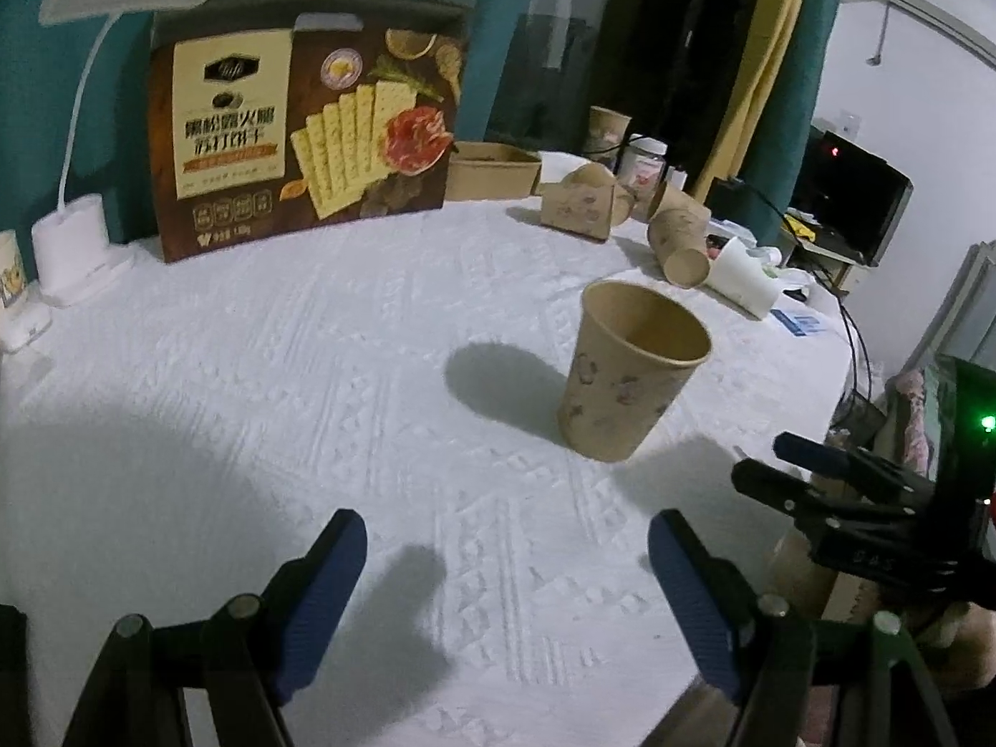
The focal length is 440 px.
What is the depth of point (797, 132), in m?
0.82
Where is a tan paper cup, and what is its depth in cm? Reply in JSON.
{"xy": [627, 357], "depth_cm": 19.8}
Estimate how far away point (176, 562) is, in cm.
15.0
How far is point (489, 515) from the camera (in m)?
0.21
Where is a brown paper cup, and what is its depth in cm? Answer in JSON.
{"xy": [675, 233], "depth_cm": 44.5}
